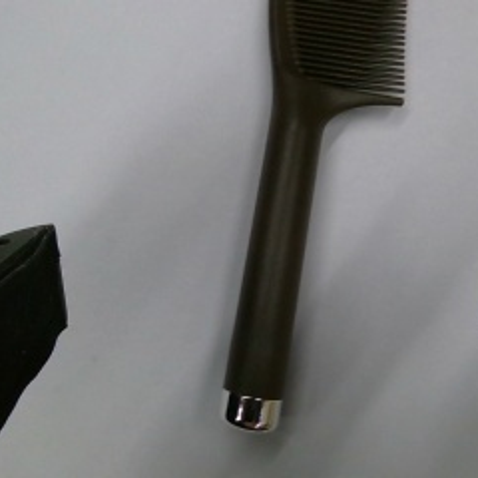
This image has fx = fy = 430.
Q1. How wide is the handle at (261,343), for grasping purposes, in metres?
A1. 0.017 metres.

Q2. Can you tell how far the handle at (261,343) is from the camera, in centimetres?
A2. 13.4 centimetres.

